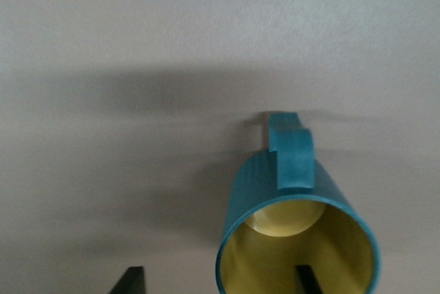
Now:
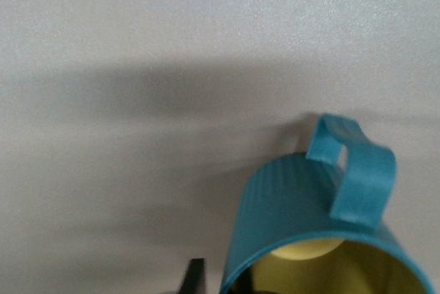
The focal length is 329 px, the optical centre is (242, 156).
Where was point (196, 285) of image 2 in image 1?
on the gripper
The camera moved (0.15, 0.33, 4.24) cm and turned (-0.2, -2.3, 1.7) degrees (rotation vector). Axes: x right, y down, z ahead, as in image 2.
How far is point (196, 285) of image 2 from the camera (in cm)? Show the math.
In image 1: it moves with the camera, so can't triangulate
Estimated depth ≈ 13.7 cm
